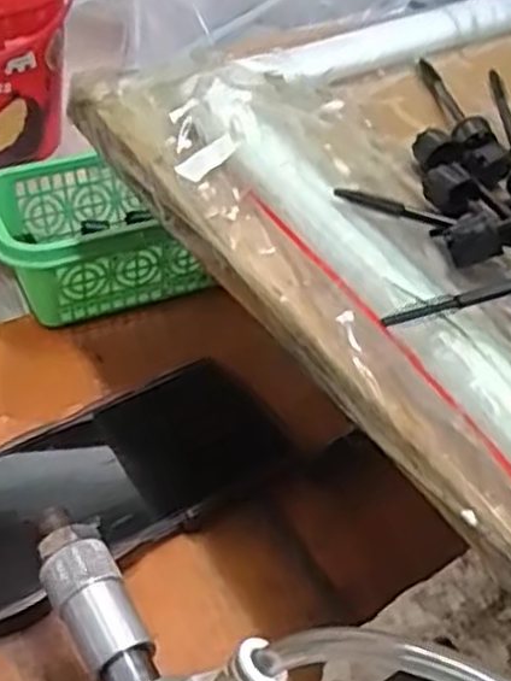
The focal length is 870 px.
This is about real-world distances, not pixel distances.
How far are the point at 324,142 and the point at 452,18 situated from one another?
13.2 centimetres

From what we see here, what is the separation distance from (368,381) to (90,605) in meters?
0.111

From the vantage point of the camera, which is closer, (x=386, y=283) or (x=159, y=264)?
(x=386, y=283)

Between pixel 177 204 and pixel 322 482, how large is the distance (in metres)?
0.145

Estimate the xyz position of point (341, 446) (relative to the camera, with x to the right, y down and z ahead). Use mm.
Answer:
(39, 49, 397)

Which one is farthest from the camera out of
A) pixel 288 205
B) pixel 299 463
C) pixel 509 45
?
pixel 509 45

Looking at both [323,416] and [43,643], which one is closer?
[43,643]

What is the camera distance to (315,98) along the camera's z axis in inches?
14.55

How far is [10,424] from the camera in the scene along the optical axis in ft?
1.333

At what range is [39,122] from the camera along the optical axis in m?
0.557

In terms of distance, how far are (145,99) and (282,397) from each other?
0.574 ft

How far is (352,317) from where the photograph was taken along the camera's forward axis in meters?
0.270

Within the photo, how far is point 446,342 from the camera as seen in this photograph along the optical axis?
9.90 inches

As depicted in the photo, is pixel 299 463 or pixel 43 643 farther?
pixel 299 463

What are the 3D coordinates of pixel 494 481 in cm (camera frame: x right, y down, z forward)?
(6.3, 3.7, 22.9)

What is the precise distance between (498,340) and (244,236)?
9.8 cm

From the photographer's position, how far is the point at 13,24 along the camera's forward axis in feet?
1.634

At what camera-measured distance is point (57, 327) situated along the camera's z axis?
459 millimetres

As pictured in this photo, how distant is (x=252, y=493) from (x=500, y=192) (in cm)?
16.4

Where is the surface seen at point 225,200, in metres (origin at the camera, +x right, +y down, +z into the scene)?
(-0.011, -0.051, 0.321)

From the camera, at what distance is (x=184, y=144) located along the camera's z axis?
0.342 metres

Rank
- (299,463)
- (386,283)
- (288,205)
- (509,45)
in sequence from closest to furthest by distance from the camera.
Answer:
(386,283) → (288,205) → (299,463) → (509,45)

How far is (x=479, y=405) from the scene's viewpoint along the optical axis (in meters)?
0.237
